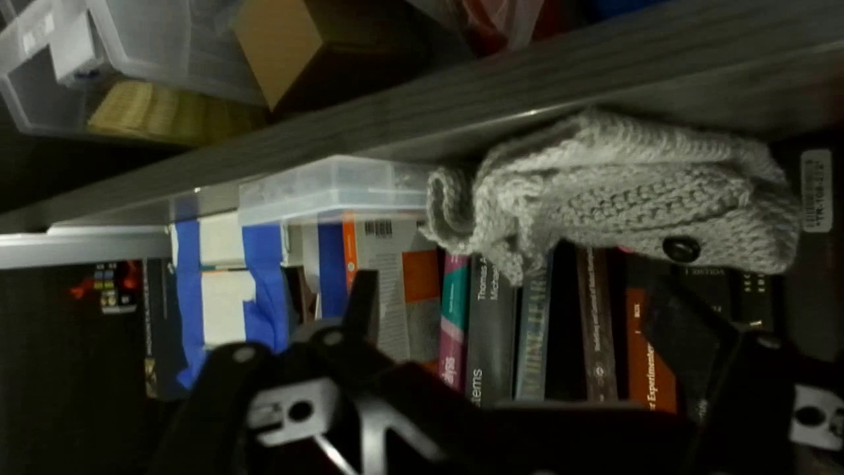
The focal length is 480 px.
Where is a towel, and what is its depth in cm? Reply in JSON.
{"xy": [623, 191], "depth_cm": 23.9}
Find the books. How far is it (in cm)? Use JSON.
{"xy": [484, 340], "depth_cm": 36.3}
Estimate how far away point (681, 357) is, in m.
0.14
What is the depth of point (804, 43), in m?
0.13
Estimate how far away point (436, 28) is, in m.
0.50
